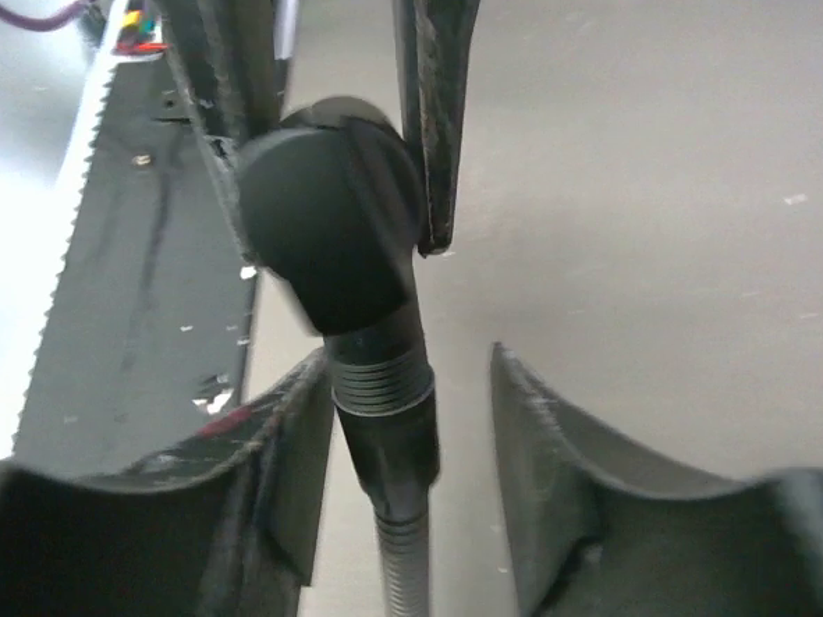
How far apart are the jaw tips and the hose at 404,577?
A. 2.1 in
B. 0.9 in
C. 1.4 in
A
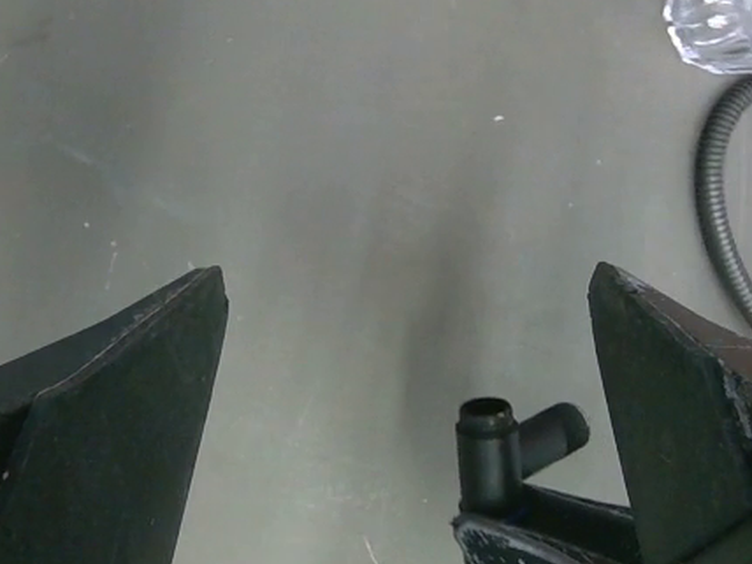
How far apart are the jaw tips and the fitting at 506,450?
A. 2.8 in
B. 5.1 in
B
